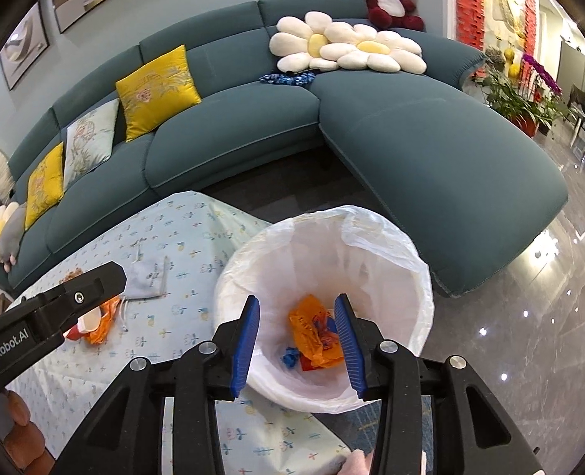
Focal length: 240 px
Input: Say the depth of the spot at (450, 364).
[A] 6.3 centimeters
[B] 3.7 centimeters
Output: A
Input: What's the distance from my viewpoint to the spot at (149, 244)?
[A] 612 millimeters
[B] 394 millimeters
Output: B
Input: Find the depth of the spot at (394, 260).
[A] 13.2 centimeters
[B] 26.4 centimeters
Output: B
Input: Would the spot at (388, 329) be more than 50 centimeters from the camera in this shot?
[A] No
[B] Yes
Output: A
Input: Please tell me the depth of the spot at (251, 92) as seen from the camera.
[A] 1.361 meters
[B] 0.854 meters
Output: B
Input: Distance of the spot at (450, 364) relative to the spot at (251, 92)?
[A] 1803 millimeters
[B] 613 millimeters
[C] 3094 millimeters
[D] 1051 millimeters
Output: D
